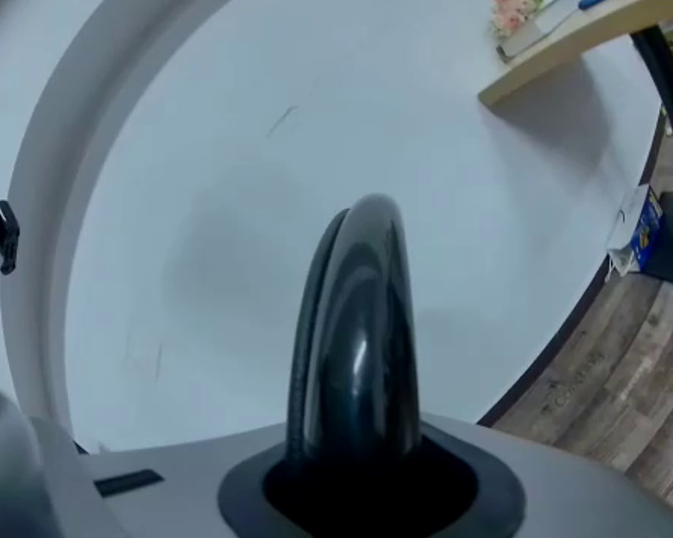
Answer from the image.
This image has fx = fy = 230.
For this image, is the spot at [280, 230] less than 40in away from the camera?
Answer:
Yes
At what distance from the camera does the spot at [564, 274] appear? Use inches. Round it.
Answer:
Maybe 18in.
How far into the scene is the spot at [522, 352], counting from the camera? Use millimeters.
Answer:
The camera is 507mm from the spot at [522, 352].
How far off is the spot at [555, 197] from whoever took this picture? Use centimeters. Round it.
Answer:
About 43cm.
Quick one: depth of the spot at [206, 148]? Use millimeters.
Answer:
About 436mm from the camera.
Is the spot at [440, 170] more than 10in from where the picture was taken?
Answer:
Yes
